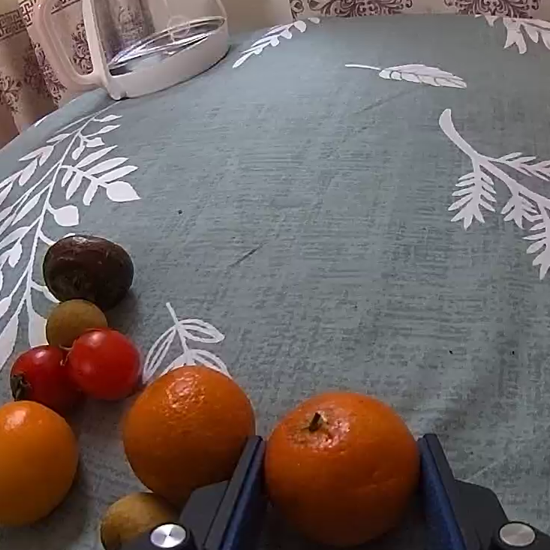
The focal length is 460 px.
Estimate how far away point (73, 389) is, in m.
0.148
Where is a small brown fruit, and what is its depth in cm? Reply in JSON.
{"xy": [136, 514], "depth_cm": 10.7}
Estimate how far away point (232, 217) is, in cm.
22.0
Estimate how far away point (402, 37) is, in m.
0.373
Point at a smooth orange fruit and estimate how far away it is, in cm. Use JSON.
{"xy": [340, 459], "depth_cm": 10.1}
